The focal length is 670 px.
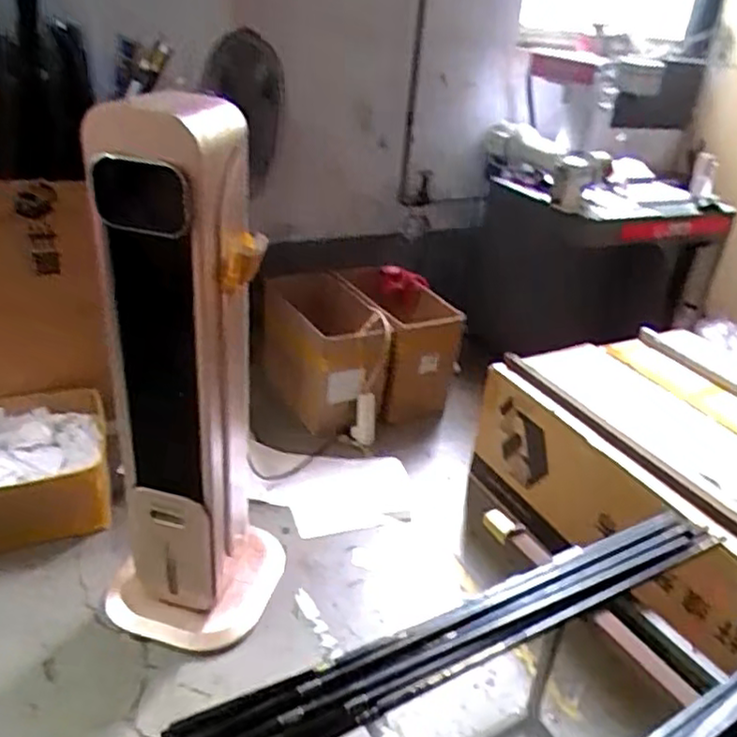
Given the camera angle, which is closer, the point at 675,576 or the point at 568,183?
the point at 675,576

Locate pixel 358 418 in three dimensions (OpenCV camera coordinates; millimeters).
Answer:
(-32, 164, 2199)

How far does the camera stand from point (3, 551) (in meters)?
1.68

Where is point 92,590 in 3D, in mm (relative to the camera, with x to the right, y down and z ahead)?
(-656, 527, 1594)

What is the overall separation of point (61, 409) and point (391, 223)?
1.36m

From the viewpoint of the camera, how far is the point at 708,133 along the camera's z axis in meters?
2.49

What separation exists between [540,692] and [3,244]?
1.75 meters

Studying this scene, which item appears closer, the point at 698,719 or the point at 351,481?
the point at 698,719

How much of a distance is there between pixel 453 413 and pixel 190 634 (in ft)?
3.54

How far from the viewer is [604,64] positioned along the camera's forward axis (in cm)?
211.4

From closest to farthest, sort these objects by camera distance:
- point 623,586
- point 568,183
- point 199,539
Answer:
point 623,586 < point 199,539 < point 568,183

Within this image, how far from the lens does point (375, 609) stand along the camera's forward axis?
1685mm

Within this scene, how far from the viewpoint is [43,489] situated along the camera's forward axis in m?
1.71

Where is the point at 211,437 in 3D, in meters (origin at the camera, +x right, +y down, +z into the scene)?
(-0.321, 0.141, 1.370)

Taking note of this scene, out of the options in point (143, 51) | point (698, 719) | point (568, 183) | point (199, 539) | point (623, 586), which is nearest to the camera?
point (698, 719)

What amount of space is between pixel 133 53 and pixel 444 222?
1.29 m

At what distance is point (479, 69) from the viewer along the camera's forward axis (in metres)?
2.46

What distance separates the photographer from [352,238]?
2629 millimetres

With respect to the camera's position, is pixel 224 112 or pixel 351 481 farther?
pixel 351 481

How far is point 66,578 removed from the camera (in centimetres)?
161.6

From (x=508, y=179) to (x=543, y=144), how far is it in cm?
21.8

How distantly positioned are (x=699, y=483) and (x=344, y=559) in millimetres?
891

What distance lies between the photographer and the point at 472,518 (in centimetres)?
200.5
